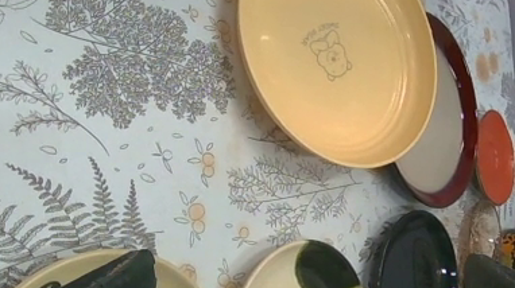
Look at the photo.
### Which of the dark blot @ [328, 276] and the gold plate @ [337, 46] sits nearer to my fingertips?
dark blot

